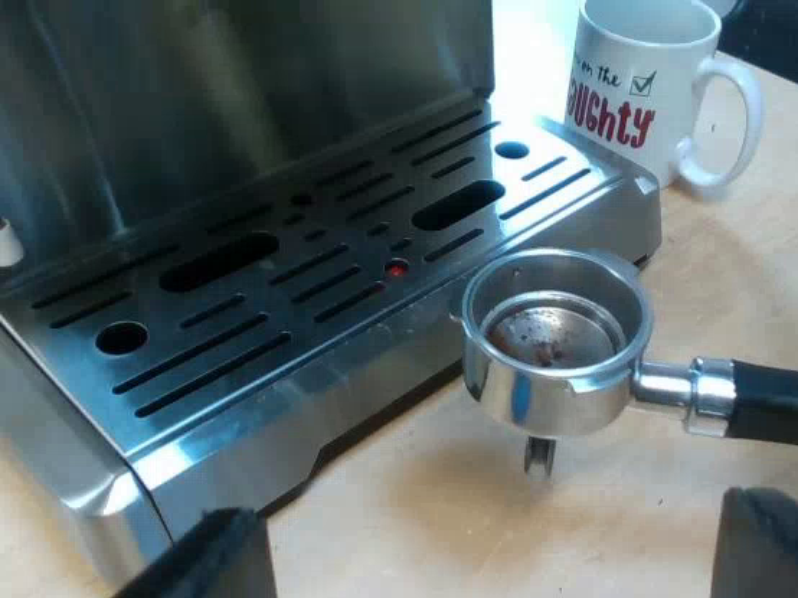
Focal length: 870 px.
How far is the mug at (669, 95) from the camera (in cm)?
50.2
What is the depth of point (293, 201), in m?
0.420
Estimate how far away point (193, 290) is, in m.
0.377
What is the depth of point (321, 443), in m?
0.346
